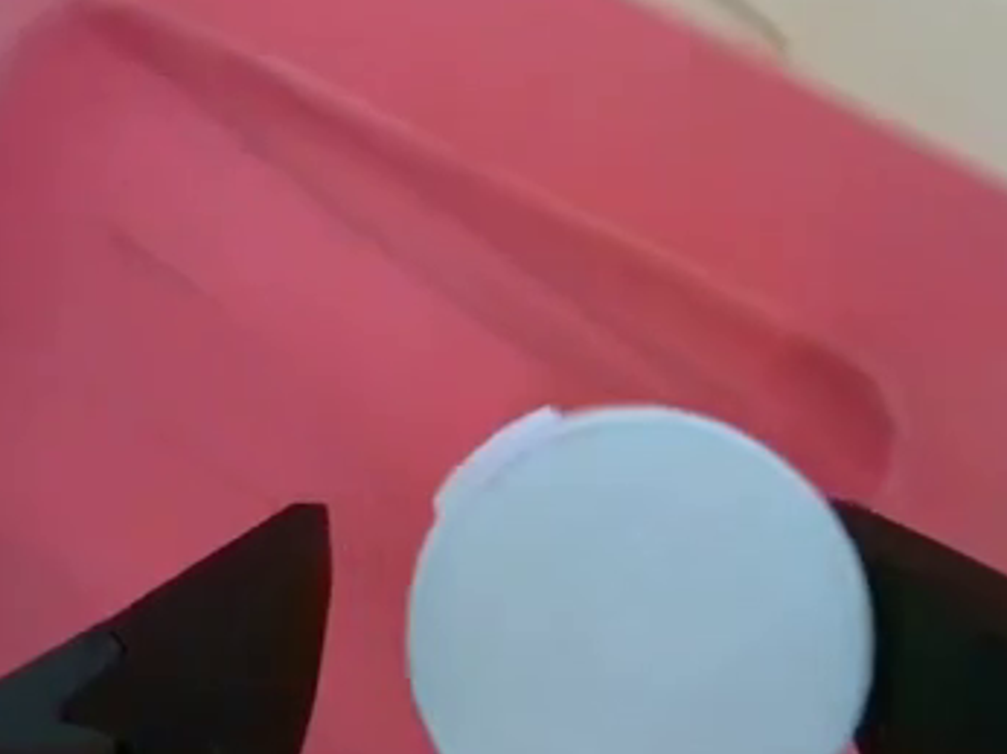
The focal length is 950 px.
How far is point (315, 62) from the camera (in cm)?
16.0
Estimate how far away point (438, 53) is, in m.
0.161
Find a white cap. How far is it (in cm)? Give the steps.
Pixel: (641, 624)
Edge pixels: (408, 637), (871, 637)
Span in pixels = 871 - 408 = 463 px
True span ~ 4.3 cm
Depth = focal length * true span / span in pixels = 950 * 4.3 / 463 = 8.8 cm
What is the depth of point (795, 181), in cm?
16.6
